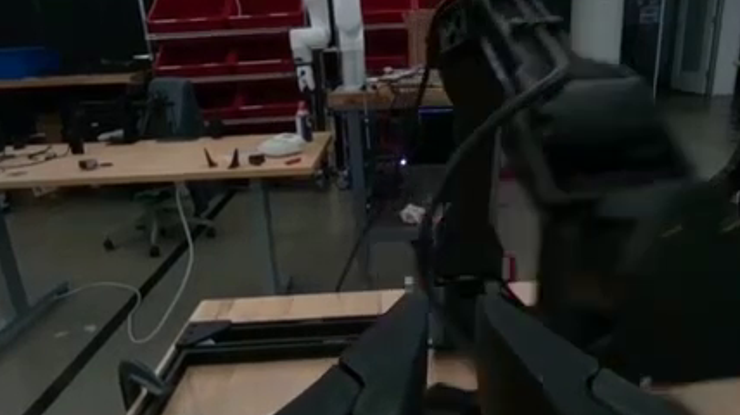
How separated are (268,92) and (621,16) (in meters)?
3.58

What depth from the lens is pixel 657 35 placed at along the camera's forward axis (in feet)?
18.79

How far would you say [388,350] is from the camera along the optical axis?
7.9 centimetres

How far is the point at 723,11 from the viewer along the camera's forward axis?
560.4 centimetres

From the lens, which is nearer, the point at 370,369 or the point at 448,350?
the point at 370,369

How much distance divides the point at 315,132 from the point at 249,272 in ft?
3.32

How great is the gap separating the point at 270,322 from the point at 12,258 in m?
2.67

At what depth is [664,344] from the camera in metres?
0.20

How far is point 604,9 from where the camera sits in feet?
18.15

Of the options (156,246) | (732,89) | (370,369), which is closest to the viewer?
(370,369)

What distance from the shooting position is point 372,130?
8.797 feet

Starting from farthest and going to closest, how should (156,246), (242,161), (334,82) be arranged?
(156,246) → (334,82) → (242,161)

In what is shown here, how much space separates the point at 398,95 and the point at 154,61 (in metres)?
3.35

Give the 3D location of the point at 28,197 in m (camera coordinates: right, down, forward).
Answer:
(-3.059, -0.080, 5.222)

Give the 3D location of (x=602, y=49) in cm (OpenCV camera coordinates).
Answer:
(238.9, -162.3, 562.7)

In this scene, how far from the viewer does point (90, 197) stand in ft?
16.75

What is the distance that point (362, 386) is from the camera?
2.67 inches

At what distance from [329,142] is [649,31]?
4.66m

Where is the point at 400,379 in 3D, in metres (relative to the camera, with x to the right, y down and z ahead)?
(0.004, 0.022, 0.070)

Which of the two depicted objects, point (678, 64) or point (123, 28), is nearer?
point (123, 28)

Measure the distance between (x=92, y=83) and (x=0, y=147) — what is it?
1.99 m

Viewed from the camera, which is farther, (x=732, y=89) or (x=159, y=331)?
(x=732, y=89)

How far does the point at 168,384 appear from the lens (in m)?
0.67
